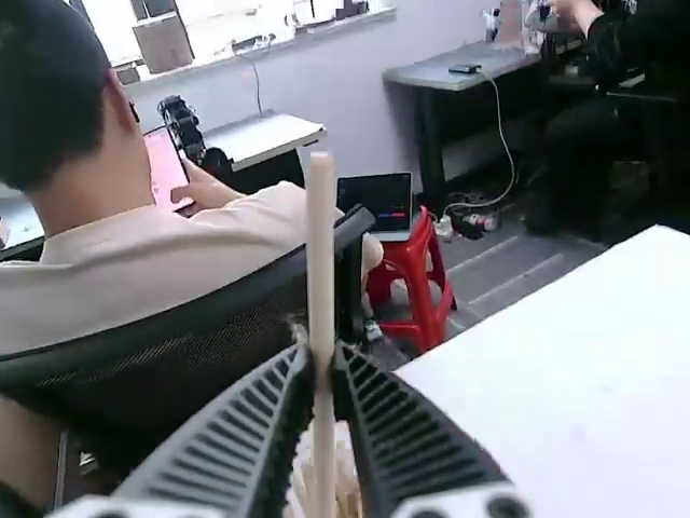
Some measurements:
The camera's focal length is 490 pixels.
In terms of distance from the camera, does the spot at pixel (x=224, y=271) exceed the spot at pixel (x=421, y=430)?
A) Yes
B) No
A) Yes
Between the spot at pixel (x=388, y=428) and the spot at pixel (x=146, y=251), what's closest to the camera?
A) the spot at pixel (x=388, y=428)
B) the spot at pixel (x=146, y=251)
A) the spot at pixel (x=388, y=428)
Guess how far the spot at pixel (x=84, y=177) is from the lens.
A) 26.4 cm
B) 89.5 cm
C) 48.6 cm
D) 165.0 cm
C) 48.6 cm
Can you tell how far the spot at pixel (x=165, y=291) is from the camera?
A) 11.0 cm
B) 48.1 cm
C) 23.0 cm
B) 48.1 cm
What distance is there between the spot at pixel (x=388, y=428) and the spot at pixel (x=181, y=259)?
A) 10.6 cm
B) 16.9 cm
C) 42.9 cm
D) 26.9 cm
C) 42.9 cm
